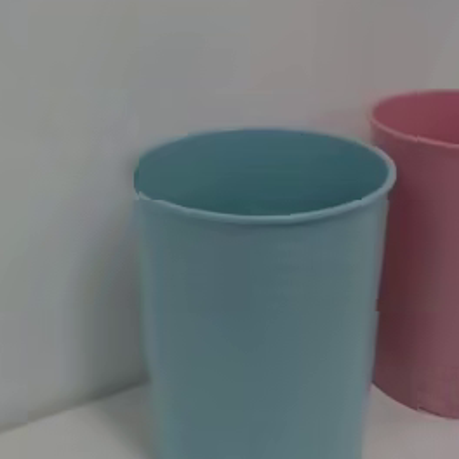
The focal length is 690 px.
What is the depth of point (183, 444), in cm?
44.1
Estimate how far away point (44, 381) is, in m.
0.54
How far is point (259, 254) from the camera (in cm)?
35.7
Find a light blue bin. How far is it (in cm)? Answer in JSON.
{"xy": [258, 287], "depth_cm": 36.6}
